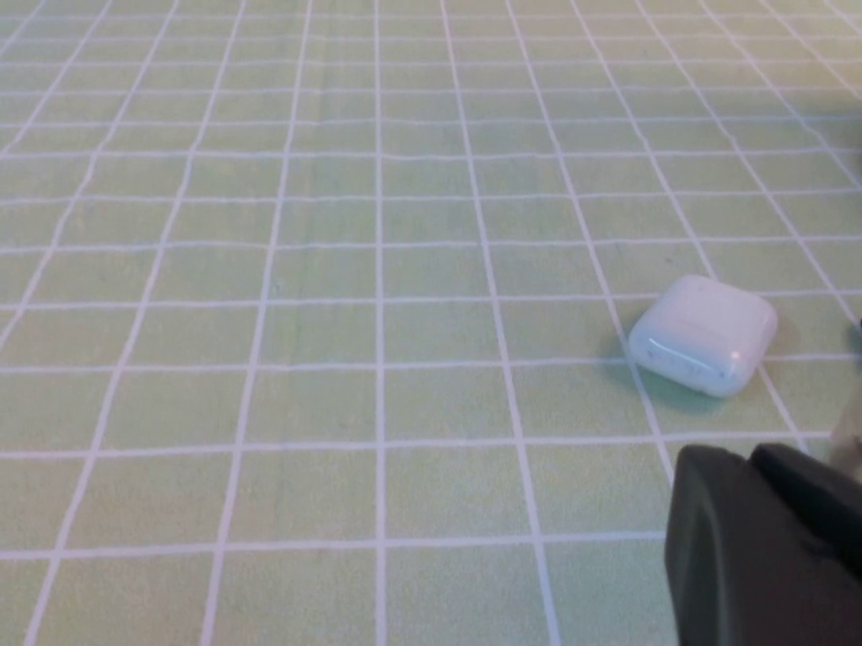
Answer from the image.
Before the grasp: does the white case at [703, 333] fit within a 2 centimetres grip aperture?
No.

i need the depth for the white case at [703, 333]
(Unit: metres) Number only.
0.293

